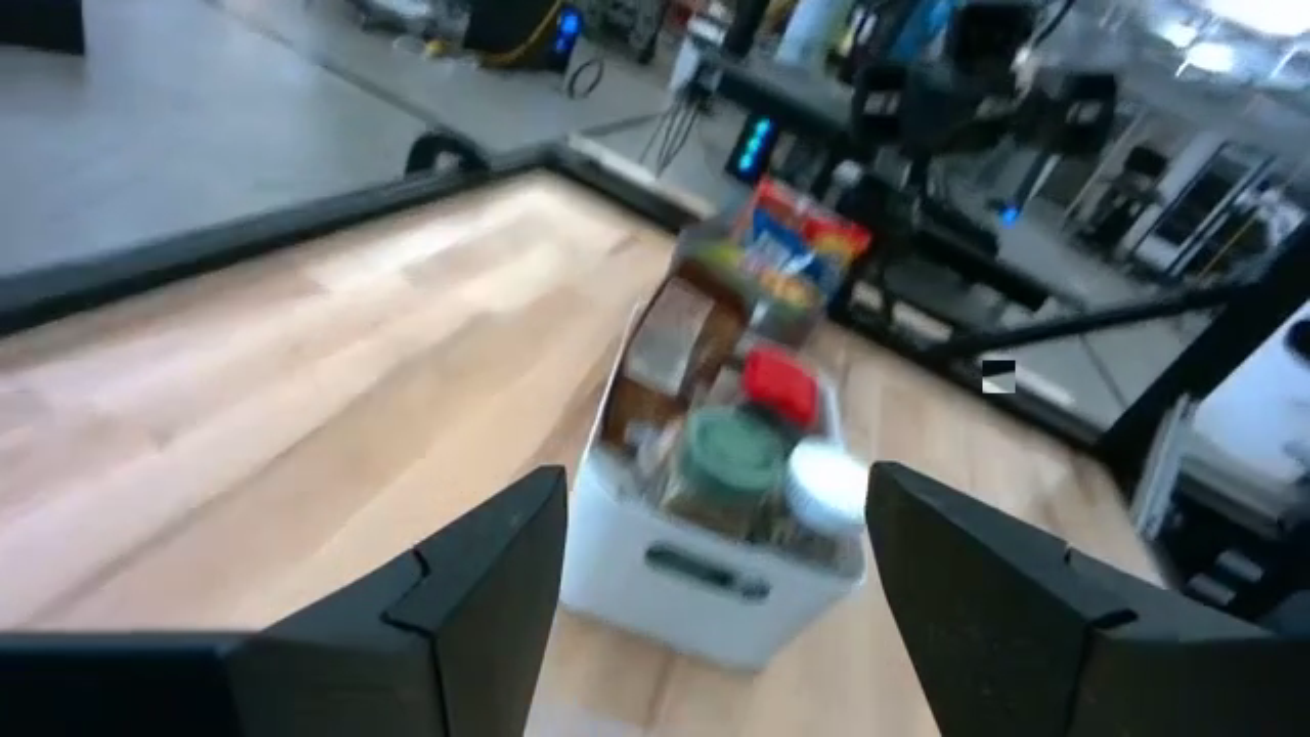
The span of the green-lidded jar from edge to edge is 41 mm.
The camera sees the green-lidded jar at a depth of 265 mm.
